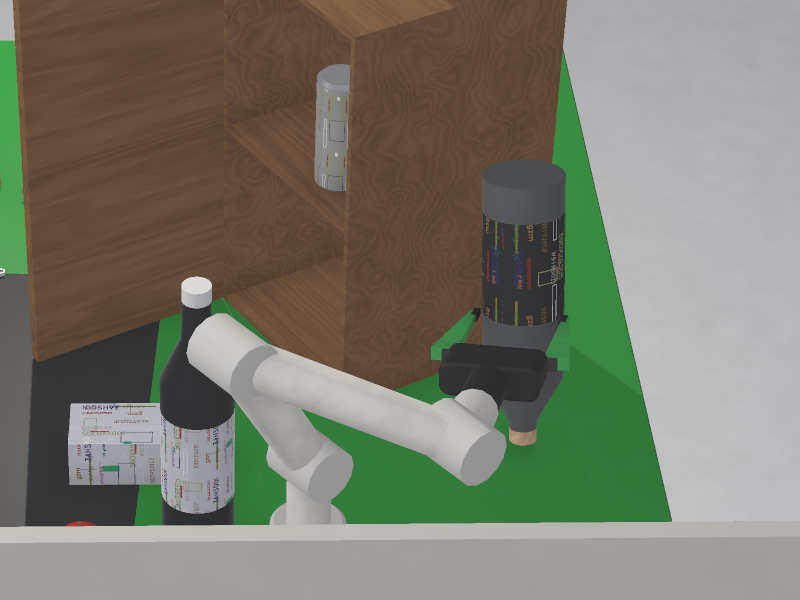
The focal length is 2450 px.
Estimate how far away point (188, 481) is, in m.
2.499
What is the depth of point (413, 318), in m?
2.728
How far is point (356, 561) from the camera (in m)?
2.026
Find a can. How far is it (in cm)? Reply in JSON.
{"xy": [332, 127], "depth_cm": 260.7}
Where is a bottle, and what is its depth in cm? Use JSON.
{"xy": [523, 270], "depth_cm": 256.4}
